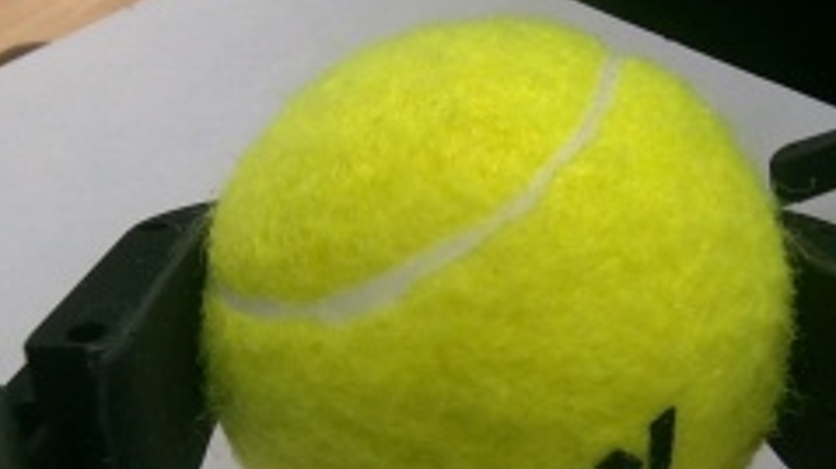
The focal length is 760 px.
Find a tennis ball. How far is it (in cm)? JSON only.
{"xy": [498, 281], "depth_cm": 7.3}
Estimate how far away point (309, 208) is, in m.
0.079
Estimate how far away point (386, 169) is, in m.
0.076
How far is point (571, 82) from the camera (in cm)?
8.0
